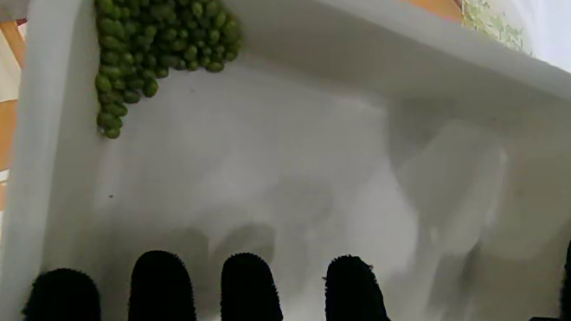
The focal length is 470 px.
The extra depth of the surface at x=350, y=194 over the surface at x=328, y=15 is 4.7 cm.
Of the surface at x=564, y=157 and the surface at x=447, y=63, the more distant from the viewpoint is the surface at x=564, y=157.
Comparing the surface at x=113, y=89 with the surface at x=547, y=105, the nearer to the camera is the surface at x=113, y=89.
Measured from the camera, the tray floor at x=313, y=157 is 18.3 cm away.
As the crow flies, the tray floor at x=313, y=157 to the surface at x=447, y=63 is 5.7 cm.
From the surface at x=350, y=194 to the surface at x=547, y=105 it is 8.4 cm.
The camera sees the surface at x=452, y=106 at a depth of 19.4 cm.
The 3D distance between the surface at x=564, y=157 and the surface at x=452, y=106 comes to 5.4 cm.
